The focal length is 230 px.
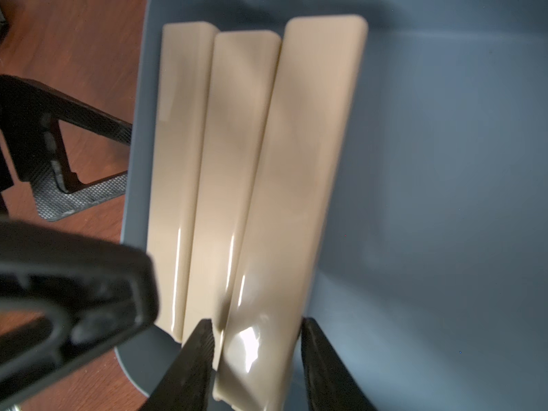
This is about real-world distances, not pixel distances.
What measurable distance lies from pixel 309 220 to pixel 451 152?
6.7 cm

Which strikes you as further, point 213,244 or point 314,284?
point 314,284

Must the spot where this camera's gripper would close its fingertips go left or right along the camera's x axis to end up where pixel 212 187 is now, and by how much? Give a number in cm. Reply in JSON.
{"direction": "left", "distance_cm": 2.2}

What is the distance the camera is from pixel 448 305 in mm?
104

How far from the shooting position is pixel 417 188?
4.02 inches

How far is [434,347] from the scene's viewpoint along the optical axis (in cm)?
10.8

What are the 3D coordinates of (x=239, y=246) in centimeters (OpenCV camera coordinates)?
(-1.4, 1.5, 9.4)

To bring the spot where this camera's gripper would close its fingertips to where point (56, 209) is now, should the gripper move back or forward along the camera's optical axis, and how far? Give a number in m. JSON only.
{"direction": "forward", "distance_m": 0.030}

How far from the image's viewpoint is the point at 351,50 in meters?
0.07

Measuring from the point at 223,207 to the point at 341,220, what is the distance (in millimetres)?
56

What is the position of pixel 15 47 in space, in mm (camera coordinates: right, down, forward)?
(-210, -120, 176)

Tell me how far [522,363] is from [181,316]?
0.15m

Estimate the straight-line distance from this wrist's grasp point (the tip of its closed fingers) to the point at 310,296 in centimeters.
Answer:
3.5

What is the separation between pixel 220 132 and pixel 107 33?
0.13m

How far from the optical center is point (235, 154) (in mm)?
91

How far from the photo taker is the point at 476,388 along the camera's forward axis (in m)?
0.10

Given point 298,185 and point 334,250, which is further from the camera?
point 334,250

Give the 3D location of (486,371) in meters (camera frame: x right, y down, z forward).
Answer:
(0.090, 0.066, 0.103)

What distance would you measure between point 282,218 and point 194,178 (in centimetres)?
4.4

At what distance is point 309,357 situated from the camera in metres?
0.09

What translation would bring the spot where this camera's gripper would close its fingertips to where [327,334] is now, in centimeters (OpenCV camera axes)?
(3.1, 1.2, 2.5)

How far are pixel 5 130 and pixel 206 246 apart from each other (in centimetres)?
12.2

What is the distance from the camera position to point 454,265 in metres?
0.10

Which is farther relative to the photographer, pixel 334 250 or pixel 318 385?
pixel 334 250

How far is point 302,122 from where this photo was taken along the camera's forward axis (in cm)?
8.0
